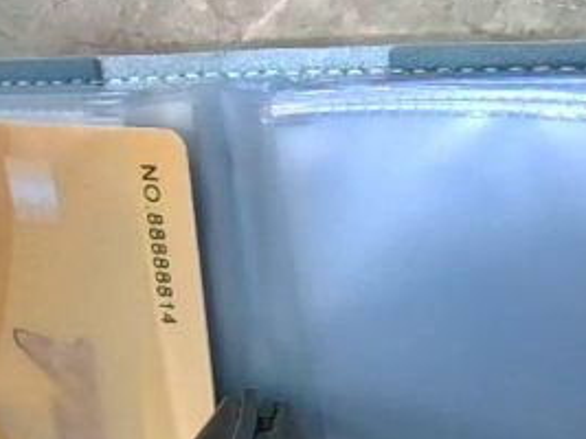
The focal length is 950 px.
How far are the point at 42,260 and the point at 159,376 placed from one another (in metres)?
0.03

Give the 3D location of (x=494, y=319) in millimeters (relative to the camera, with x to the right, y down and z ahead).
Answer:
(27, 14, 127)

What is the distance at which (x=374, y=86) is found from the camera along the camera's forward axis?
0.12 metres

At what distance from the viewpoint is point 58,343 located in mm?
153

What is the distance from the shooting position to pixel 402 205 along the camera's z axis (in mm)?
127

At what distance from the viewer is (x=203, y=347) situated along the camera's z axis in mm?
142

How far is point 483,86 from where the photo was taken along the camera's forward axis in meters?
0.12

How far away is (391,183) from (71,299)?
0.182 ft

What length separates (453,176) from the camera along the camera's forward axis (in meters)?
0.12

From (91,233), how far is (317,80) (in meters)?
0.04

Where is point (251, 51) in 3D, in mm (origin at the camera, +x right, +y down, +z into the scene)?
(-6, -23, 134)

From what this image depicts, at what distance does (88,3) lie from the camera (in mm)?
142

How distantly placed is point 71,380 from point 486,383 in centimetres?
6.8

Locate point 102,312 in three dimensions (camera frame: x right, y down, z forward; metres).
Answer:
(-0.030, 0.015, 0.148)

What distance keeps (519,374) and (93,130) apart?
0.224 ft

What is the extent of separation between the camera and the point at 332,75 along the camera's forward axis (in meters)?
0.13

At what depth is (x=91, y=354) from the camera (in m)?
0.15
